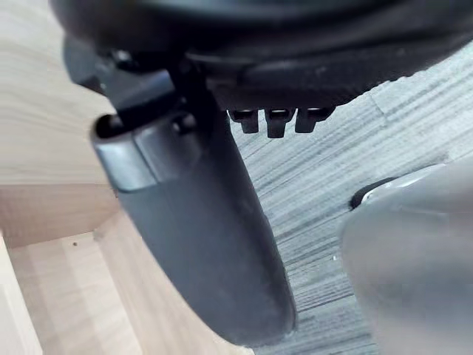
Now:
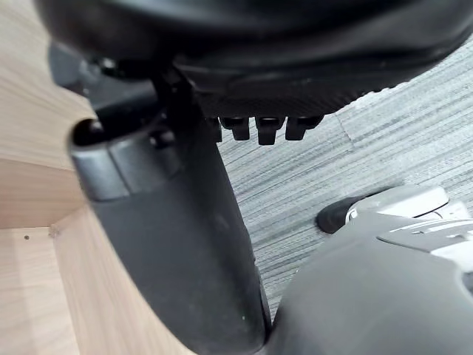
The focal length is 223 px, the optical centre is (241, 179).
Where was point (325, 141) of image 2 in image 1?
[354, 118]
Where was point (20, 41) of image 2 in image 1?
[33, 70]
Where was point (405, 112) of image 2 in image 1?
[445, 74]
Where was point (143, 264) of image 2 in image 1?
on the gripper
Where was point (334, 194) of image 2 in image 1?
[369, 175]
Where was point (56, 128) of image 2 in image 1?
[84, 146]
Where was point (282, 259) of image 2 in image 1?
[317, 245]
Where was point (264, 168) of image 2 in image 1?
[290, 155]
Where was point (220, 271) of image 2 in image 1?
on the gripper
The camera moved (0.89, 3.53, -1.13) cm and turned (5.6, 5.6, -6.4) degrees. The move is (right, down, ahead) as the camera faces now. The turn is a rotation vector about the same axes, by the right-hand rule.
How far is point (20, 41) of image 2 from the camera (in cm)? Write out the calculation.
In image 1: (33, 70)
Lens distortion: too large to triangulate
Depth by eye ~ 26.9 cm
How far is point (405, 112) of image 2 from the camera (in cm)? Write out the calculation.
In image 1: (445, 74)
Lens distortion: small
Corrected for the turn = (445, 74) rotated by (-5.6, -5.6, 6.4) degrees = (410, 126)
Disparity in y = 126 - 112 = 14 px
Pixels from centre = 126 - 179 = -53 px
Depth = (focal length * move down - pixels from centre * move ahead) / disparity = (223 * 3.53 - (-53) * (-1.13)) / 14 = (787.19 - 59.89) / 14 = 727.3 / 14 = 51.9 cm
